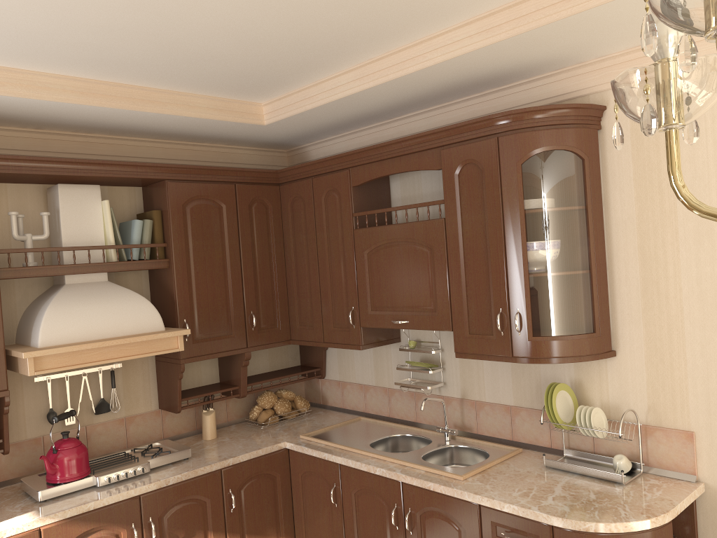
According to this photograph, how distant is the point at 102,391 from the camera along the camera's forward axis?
3.17m

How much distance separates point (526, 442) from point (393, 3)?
1.99 metres

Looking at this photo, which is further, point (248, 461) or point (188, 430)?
point (188, 430)

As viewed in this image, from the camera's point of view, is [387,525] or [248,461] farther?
[248,461]

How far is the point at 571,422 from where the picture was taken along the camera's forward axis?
8.55 ft

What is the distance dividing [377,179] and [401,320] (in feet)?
2.69

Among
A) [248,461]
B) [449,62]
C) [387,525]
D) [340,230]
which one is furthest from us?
[340,230]

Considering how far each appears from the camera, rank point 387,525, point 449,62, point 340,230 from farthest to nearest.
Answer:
point 340,230
point 387,525
point 449,62

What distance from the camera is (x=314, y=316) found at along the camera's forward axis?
350 cm

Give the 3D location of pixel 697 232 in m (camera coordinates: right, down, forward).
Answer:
(1.26, -0.13, 2.30)

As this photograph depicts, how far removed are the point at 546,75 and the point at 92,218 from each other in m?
2.21

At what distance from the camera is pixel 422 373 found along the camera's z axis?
11.0 feet

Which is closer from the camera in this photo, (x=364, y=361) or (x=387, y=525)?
(x=387, y=525)

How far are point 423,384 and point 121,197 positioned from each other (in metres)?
1.90

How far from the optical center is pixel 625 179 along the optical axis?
248 centimetres

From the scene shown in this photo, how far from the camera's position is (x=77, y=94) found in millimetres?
2603

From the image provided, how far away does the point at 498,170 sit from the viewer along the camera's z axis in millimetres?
2557

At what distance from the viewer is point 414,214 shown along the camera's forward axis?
10.8 ft

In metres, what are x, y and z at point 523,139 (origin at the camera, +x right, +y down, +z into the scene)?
(0.66, -0.52, 2.48)

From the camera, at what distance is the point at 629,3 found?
1.94m

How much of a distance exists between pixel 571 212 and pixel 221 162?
2118 mm

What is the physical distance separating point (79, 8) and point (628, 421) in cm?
251

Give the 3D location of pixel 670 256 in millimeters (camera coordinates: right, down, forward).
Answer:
(1194, -50, 2377)
